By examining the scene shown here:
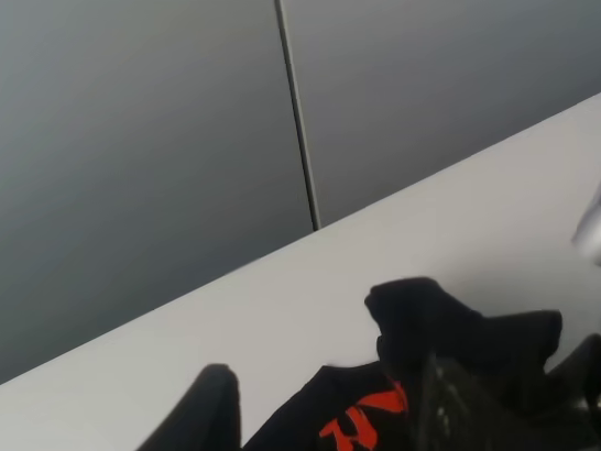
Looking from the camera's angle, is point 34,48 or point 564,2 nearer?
point 34,48

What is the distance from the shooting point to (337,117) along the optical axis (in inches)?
24.99

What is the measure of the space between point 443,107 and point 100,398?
43.5 cm

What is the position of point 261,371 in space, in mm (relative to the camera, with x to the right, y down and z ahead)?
(-27, 99, 455)

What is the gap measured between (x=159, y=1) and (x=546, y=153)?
1.072ft

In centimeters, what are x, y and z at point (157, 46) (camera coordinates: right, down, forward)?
(-10.7, -13.4, 50.0)

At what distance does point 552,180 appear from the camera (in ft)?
1.74

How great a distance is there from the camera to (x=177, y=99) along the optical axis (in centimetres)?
54.3

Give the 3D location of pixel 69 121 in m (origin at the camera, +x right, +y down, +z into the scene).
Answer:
(-0.176, -0.079, 0.510)

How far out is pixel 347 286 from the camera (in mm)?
490

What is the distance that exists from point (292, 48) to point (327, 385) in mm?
285

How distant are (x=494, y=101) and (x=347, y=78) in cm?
20.3

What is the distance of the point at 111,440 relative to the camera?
0.44 meters

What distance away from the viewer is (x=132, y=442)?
0.44 metres

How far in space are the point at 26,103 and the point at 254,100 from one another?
7.32 inches

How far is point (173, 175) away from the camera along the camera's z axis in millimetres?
597

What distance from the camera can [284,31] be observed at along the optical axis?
54.8 centimetres

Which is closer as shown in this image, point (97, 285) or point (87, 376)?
point (87, 376)

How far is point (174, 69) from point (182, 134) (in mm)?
66

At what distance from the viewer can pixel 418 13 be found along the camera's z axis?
59.1 cm
